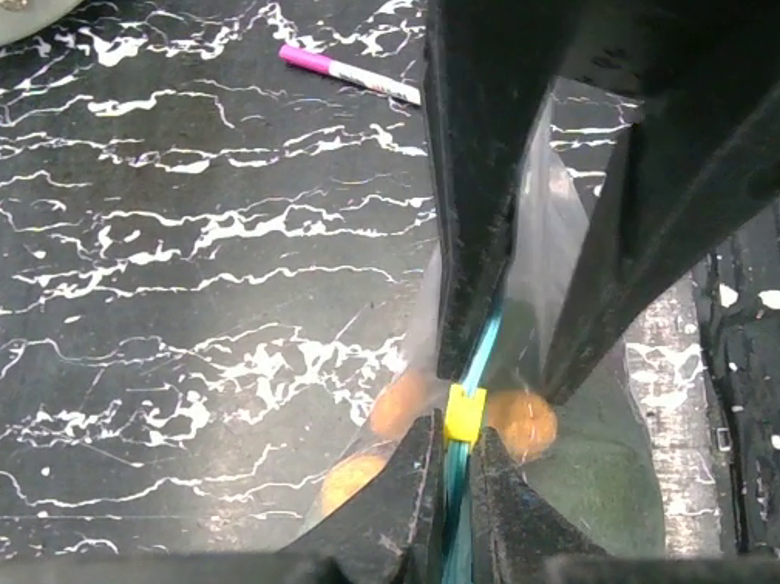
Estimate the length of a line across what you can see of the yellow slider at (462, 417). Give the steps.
Physical size ≈ 1.0 cm
Edges: (458, 441), (468, 392)
Size in pixels = √((468 - 458)² + (441 - 392)²) = 50 px
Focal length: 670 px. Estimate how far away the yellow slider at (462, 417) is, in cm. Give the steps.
Distance = focal length · physical size / size in pixels = 670 · 1.0 / 50 = 13.4 cm
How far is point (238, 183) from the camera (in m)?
0.468
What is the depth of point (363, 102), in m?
0.479
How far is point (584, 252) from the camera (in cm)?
16.3
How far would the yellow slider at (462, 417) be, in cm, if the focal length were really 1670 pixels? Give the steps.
Distance = focal length · physical size / size in pixels = 1670 · 1.0 / 50 = 33.4 cm
